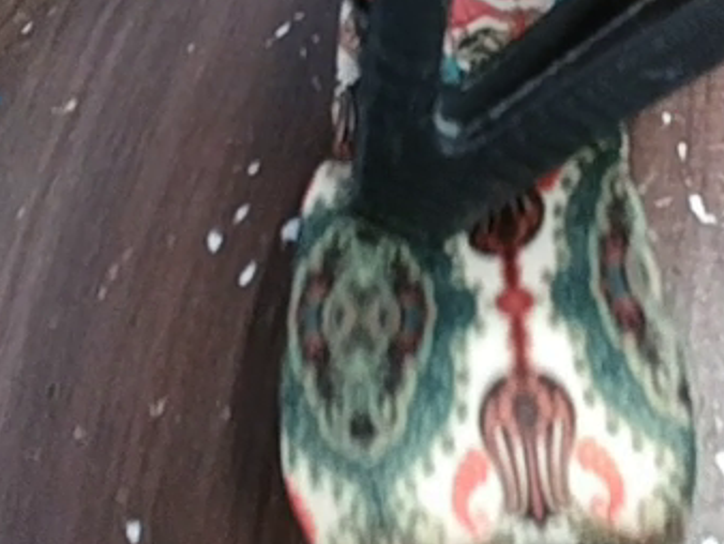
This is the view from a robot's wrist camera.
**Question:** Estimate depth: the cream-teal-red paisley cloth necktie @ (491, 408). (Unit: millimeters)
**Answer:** Estimated at 87 mm.

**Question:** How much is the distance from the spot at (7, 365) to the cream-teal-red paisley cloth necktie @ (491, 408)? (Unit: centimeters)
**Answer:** roughly 9.8 cm

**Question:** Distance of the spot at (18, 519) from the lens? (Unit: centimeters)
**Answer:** 11.9 cm from the camera.

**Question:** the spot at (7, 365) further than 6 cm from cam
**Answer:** yes

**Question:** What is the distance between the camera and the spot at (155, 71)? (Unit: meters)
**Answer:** Around 0.155 m.

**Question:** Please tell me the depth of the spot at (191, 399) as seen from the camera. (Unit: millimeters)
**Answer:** Maybe 124 mm.

